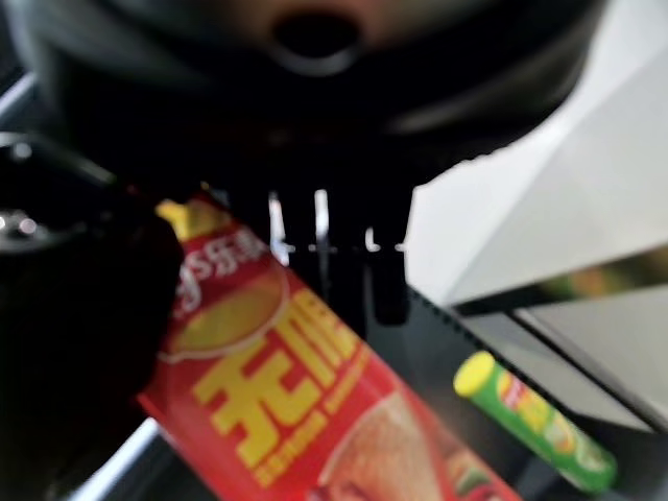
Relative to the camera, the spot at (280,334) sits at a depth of 3.7 inches.
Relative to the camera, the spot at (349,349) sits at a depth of 3.9 inches.
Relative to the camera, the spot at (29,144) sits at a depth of 2.6 inches.
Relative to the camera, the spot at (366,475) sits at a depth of 3.4 inches.
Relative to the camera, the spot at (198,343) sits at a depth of 3.4 inches.
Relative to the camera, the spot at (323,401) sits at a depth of 3.5 inches.
